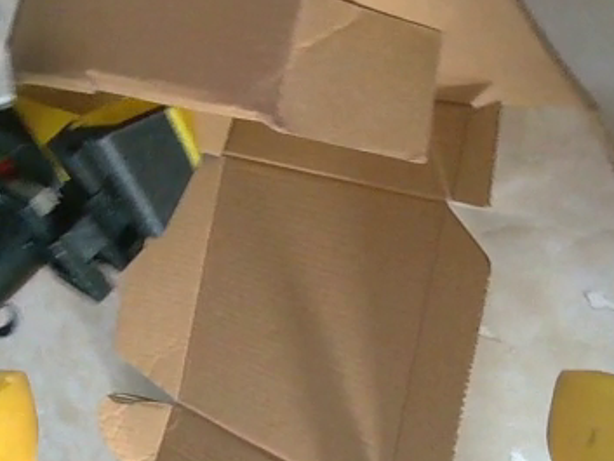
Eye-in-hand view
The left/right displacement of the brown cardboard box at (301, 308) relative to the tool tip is 7 mm to the right.
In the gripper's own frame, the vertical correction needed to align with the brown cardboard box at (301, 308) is 160 mm down.
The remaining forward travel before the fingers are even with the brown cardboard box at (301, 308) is 218 mm.
